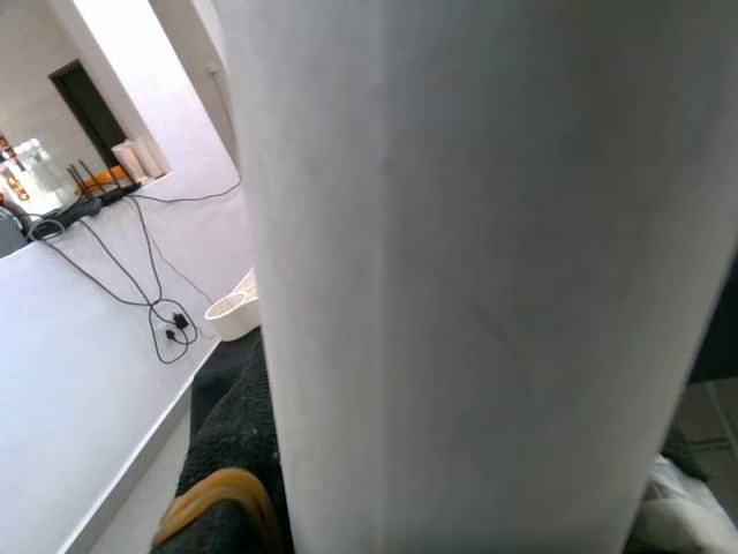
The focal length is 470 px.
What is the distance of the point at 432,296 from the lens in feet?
0.15

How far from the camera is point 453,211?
0.136 feet

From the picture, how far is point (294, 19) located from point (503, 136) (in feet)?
0.07

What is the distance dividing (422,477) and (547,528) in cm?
1.8

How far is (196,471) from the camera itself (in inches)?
2.51

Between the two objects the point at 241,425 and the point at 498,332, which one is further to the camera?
the point at 241,425

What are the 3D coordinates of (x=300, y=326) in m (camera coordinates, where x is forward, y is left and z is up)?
(0.054, 0.008, -0.006)

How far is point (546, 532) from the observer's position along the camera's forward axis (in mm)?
58

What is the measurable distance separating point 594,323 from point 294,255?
31 mm

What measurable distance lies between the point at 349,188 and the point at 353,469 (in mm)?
34

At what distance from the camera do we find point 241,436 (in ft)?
0.22

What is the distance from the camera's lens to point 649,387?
0.05m

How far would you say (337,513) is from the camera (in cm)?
6.1

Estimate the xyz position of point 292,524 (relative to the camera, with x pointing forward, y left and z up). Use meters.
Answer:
(0.067, 0.011, -0.036)

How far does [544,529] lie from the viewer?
0.06 meters

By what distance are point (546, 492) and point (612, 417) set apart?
12 mm

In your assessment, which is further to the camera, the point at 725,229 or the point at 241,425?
the point at 241,425

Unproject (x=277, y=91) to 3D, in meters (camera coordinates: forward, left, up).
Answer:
(0.046, 0.009, 0.017)

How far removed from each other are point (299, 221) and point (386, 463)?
0.03 meters

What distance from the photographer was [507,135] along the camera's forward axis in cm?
3.9
